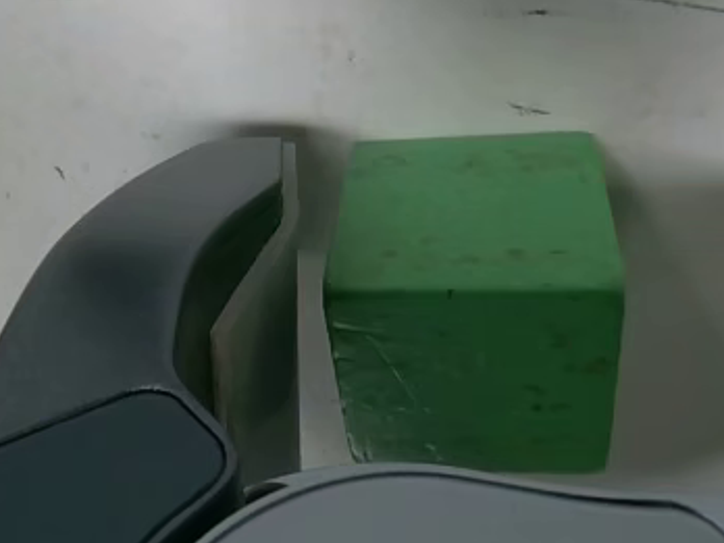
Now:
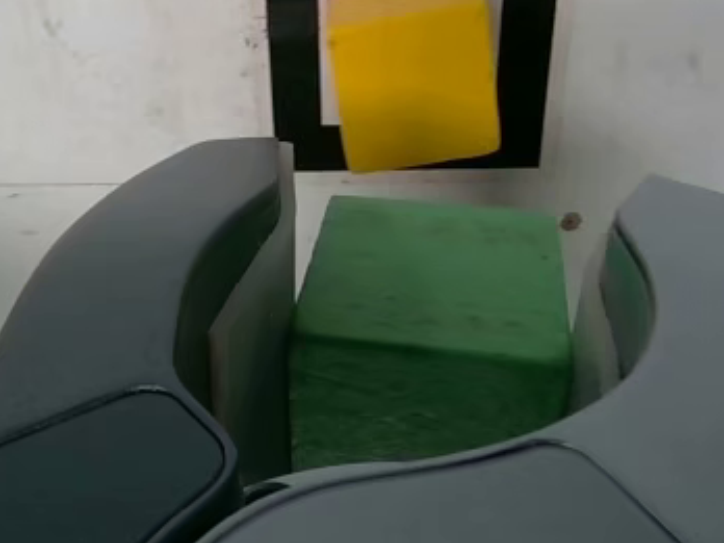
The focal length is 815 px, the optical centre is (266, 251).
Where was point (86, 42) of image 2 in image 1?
out of view
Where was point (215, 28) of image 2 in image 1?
out of view
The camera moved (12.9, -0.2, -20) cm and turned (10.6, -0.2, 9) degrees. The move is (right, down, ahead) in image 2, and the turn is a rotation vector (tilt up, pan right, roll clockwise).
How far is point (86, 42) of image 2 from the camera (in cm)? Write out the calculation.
Same point in image 1: out of view, so can't triangulate
Depth ≈ 28.9 cm
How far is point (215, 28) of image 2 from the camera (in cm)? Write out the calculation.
Same point in image 1: out of view, so can't triangulate
Depth ≈ 28.2 cm
